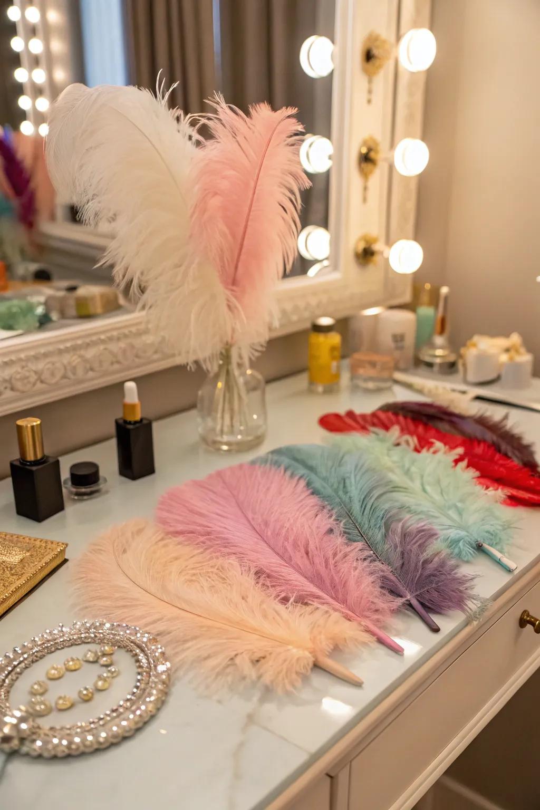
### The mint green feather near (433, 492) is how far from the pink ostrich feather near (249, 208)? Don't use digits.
Thirty-two centimetres.

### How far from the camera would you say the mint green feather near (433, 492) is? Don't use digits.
One hundred eight centimetres.

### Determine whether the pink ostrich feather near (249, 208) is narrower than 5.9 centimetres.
No.

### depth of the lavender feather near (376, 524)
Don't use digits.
One hundred one centimetres.

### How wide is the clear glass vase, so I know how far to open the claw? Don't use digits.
Seven centimetres.

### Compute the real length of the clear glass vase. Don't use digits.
Eleven centimetres.

